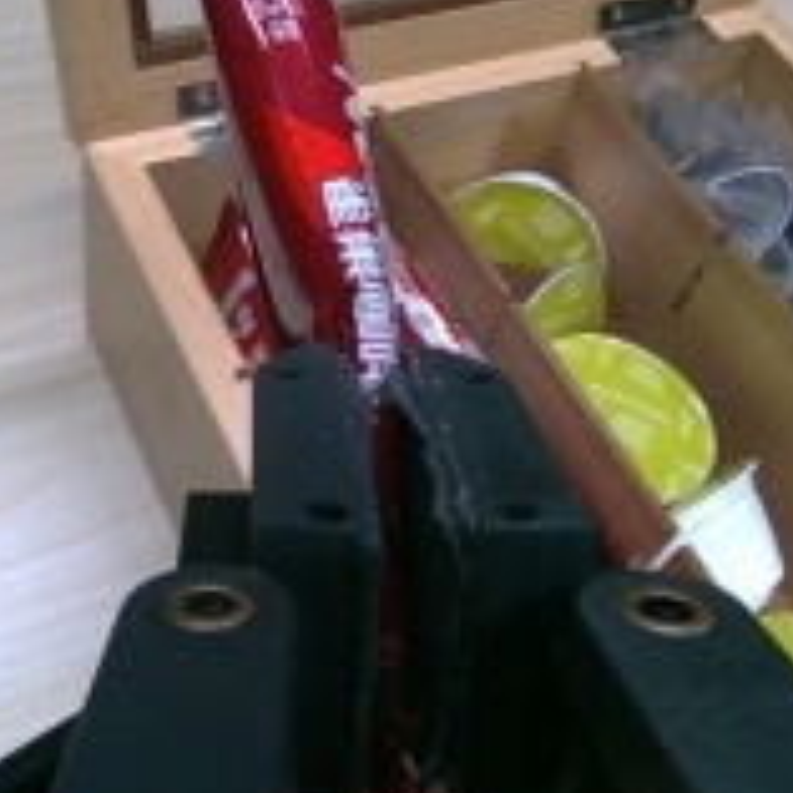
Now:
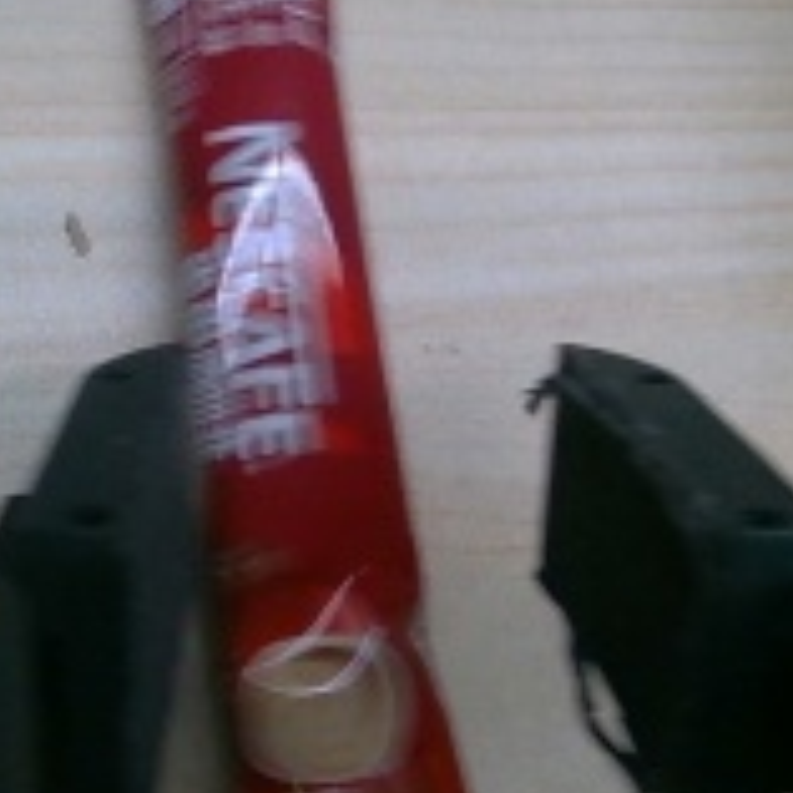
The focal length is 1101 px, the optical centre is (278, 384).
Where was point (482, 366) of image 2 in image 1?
out of view
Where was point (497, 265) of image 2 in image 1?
out of view
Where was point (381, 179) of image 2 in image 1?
out of view
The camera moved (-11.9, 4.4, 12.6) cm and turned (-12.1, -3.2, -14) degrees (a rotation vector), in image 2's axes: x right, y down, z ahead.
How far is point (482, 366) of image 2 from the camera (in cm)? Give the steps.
Same point in image 1: out of view, so can't triangulate
Depth by eye: about 13.3 cm
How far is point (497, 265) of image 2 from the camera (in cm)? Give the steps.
Same point in image 1: out of view, so can't triangulate
Depth by eye: about 13.8 cm
